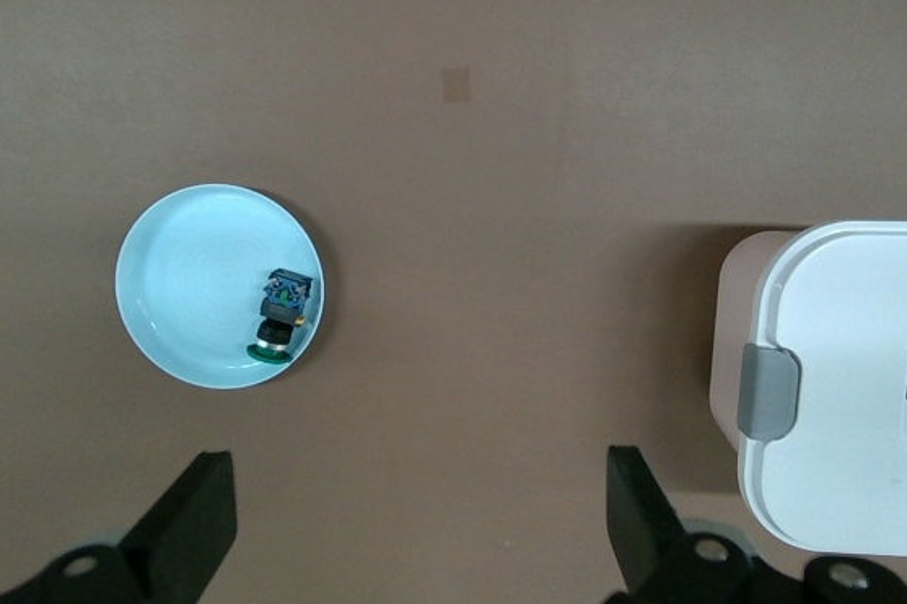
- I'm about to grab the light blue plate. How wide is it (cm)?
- 18 cm
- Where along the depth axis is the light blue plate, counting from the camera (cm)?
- 57 cm
